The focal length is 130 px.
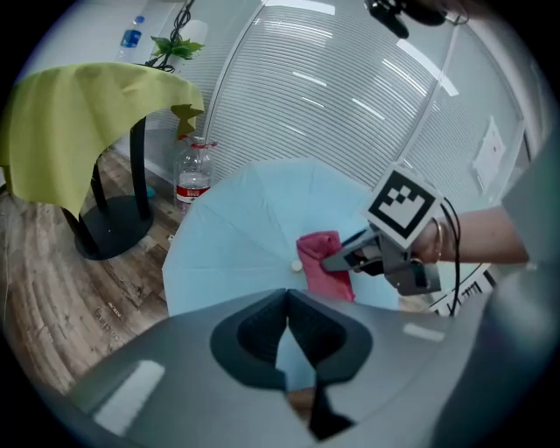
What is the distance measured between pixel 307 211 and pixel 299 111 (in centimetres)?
61.7

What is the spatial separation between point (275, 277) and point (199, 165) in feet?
2.522

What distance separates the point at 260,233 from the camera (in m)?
0.294

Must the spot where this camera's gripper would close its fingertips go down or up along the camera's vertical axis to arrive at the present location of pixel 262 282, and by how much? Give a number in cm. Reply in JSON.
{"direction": "down", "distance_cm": 6.3}

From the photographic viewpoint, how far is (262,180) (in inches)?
14.92

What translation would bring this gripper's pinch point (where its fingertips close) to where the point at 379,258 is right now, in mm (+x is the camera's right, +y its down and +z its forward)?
(121, -6, 39)

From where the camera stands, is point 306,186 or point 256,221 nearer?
point 256,221

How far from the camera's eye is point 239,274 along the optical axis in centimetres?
26.3

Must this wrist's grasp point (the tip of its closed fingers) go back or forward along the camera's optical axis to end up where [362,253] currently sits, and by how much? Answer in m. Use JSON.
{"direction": "forward", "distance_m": 0.053}

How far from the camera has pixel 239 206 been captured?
13.43 inches

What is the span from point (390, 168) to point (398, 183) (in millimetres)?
17

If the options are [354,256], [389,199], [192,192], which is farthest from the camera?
[192,192]

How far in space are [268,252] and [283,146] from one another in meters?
0.651

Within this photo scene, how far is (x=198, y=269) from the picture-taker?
0.288m

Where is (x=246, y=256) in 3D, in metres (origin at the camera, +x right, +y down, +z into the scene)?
(-0.077, 0.073, 0.274)

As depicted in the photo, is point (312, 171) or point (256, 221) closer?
point (256, 221)

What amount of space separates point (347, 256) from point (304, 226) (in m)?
0.139

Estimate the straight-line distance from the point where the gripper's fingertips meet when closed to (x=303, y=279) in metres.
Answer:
0.140

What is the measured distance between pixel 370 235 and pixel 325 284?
0.120 m

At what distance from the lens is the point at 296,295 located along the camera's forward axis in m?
0.089

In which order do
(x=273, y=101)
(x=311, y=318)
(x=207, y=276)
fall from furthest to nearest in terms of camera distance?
(x=273, y=101) → (x=207, y=276) → (x=311, y=318)

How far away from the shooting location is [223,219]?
33.1cm

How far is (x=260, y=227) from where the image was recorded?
0.990 feet

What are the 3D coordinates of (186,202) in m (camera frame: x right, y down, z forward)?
(-0.581, -0.125, 0.698)

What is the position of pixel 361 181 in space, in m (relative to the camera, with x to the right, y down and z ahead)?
(0.458, -0.240, 0.676)

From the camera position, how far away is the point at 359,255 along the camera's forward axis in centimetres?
16.8

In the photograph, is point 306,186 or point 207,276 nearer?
point 207,276
